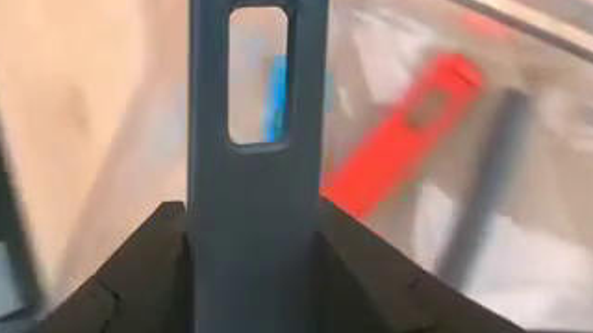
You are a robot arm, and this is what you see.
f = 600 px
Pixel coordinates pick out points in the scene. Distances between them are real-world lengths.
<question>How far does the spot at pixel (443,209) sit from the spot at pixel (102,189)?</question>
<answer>The spot at pixel (102,189) and the spot at pixel (443,209) sit about 15.5 centimeters from each other.</answer>
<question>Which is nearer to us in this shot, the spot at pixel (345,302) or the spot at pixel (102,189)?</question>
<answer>Of the spot at pixel (345,302) and the spot at pixel (102,189), the shallower in depth is the spot at pixel (345,302).</answer>
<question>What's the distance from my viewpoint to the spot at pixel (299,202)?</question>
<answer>Seen from the camera, the spot at pixel (299,202) lies at a depth of 8.6 centimeters.</answer>
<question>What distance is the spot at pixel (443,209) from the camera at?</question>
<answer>The camera's distance to the spot at pixel (443,209) comes out to 24.5 centimeters.</answer>
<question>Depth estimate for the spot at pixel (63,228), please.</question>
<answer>The z-distance from the camera to the spot at pixel (63,228) is 29.6 centimeters.</answer>
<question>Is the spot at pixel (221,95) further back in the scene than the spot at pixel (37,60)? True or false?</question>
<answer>false</answer>
